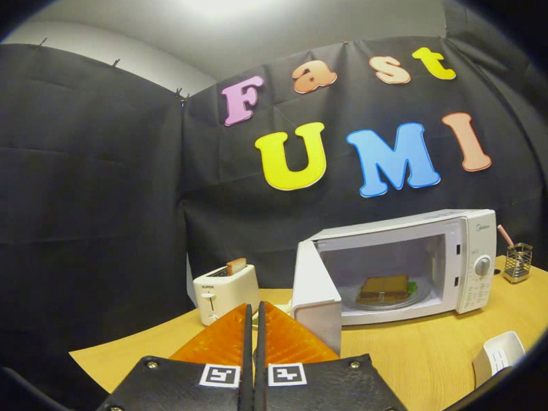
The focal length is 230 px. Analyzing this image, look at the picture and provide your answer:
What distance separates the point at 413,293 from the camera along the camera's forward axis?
0.420 meters

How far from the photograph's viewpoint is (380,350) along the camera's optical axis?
0.967 ft

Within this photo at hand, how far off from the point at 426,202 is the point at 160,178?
3.741 ft

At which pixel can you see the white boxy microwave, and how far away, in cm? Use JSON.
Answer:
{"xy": [411, 266], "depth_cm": 52.4}

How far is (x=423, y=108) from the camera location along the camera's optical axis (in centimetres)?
71.4

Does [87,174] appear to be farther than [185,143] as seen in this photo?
No

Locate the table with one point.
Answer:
(432, 366)

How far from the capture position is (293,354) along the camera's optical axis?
7.9cm

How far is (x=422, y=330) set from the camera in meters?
0.312

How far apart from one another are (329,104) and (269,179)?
474 mm

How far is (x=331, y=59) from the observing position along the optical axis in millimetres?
903

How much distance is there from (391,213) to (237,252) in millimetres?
678

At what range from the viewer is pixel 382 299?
42.3cm

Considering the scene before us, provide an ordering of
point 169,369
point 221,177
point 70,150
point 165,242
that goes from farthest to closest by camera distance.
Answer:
point 221,177
point 165,242
point 70,150
point 169,369

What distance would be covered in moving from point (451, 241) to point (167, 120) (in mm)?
1332

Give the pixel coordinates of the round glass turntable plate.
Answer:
(387, 308)

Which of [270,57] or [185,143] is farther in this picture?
[270,57]

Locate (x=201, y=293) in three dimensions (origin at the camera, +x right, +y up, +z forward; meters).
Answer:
(-0.188, -0.263, 0.528)

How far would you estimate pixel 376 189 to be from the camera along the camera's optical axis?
30.87 inches

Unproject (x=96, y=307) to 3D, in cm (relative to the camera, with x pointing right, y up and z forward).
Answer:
(-65.1, -42.7, 56.1)
